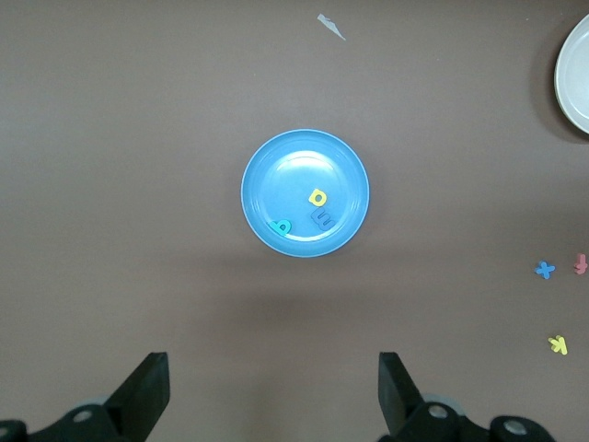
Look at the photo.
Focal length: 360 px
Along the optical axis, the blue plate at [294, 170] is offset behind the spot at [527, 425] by 46.9 cm.
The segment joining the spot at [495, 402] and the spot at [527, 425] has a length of 64.5 cm.
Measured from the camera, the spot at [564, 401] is 61.2 cm away.
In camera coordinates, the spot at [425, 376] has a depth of 61.0 cm.
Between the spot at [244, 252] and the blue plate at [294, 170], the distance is 15.7 cm.
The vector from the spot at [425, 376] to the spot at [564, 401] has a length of 24.5 cm.
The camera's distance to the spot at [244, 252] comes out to 58.7 cm.
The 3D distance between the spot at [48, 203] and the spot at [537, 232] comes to 80.2 cm.
